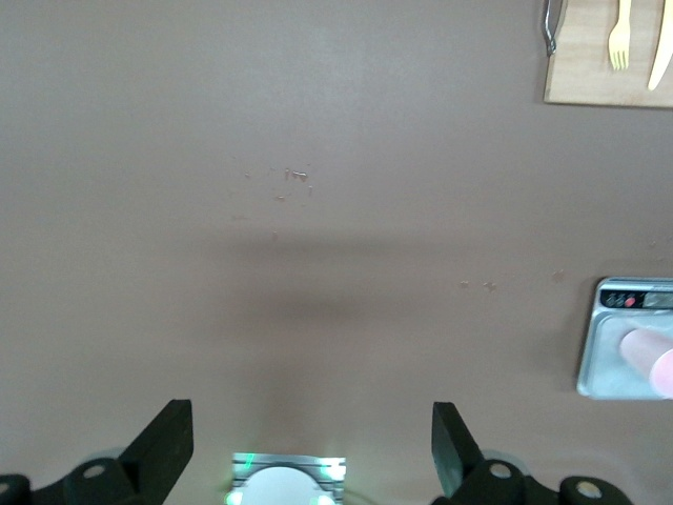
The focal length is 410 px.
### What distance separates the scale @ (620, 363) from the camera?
25 inches

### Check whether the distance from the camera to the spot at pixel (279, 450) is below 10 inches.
No

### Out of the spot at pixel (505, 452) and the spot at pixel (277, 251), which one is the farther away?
The spot at pixel (505, 452)

